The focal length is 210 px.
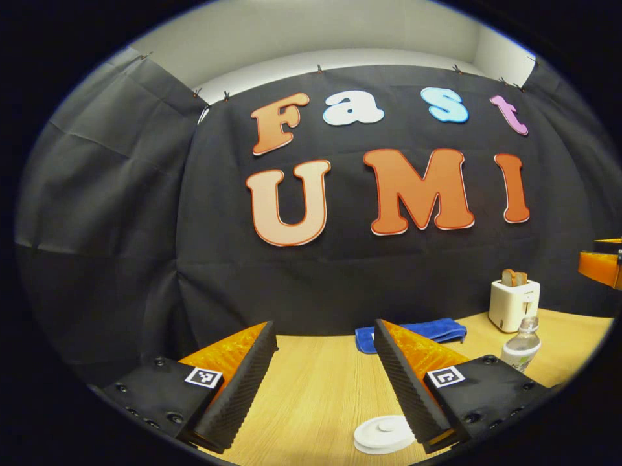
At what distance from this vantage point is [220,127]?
820mm

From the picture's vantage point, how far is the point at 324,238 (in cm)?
68.7

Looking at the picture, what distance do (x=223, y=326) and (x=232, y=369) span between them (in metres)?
0.824

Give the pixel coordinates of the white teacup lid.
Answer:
(384, 433)

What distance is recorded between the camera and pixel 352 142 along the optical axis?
0.670 m

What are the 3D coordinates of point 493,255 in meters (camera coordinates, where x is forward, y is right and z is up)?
(0.506, 0.627, -0.089)

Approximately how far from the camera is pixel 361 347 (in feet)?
1.792

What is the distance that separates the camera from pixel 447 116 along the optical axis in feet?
1.846

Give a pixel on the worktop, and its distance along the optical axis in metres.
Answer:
(310, 388), 0.350 metres

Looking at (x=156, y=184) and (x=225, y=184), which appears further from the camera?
(x=225, y=184)

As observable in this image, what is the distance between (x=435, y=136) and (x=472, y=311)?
0.744 m

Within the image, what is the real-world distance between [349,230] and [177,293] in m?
0.720

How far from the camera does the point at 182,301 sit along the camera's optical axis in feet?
2.259

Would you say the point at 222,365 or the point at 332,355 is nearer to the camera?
the point at 222,365

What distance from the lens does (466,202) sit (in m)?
0.538

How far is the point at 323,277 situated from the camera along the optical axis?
0.687 metres

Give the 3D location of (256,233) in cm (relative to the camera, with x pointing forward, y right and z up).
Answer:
(75.2, -20.2, -0.4)

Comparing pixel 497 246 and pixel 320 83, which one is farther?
pixel 320 83

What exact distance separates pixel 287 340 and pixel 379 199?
0.660 metres
